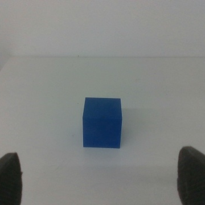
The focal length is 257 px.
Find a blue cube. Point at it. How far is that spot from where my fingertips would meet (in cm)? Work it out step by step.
Where the fingertips would meet: at (104, 165), depth ~ 11.9 cm
Blue cube: at (102, 122), depth ~ 32.7 cm
Forward = object depth - fingertip depth = 32.7 - 11.9 = 20.8 cm
Right of the fingertips ~ 0.4 cm
Down from the fingertips ~ -0.5 cm
Distance = sqrt(forward**2 + right**2 + down**2) = sqrt(20.8**2 + 0.4**2 + (-0.5)**2) = 20.8 cm
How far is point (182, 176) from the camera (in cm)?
11.1
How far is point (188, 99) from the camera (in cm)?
45.7
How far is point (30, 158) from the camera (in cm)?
33.8
